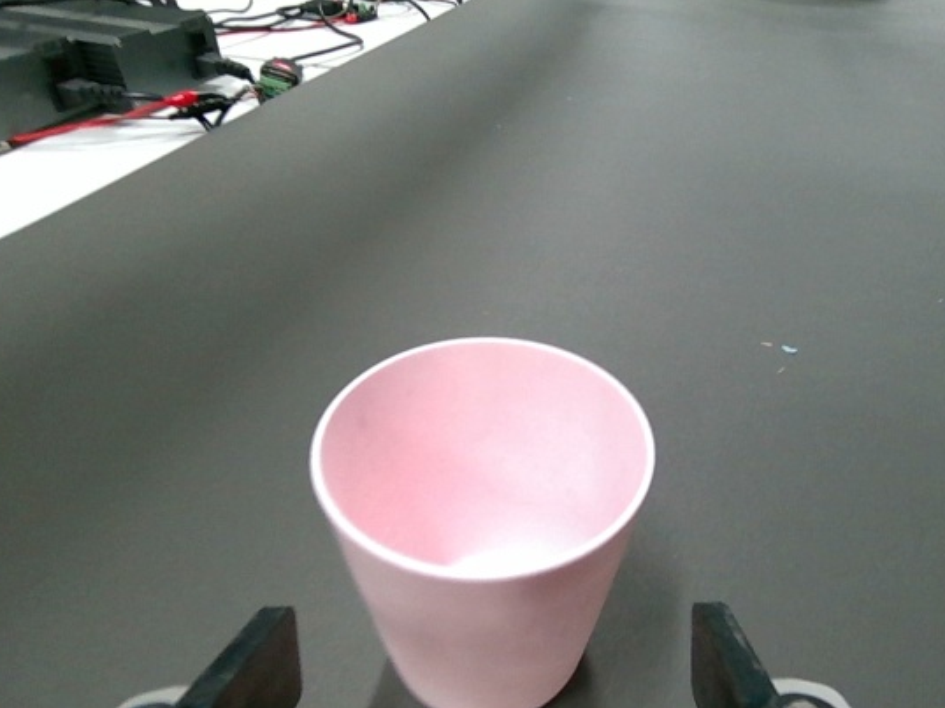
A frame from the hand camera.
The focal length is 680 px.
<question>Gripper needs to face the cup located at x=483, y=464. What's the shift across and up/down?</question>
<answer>0.006 metres left and 0.039 metres up should do it.</answer>
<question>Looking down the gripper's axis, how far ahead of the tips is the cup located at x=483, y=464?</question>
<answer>0.034 metres.</answer>
